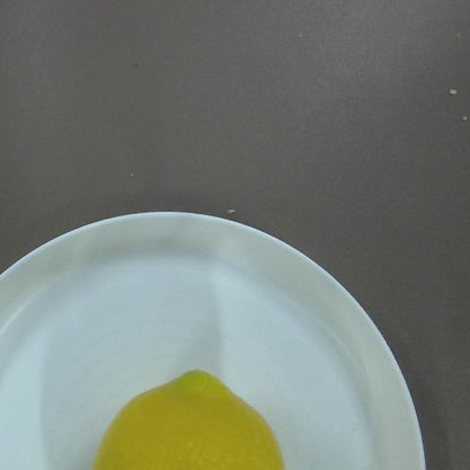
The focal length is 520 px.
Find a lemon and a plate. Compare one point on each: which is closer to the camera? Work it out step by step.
Lemon: pixel (187, 429), depth ≈ 15.5 cm
Plate: pixel (130, 302), depth ≈ 21.0 cm
Depths: 15.5 < 21.0
Answer: lemon
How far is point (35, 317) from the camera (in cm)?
20.5
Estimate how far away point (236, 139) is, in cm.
23.2
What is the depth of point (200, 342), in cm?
20.8
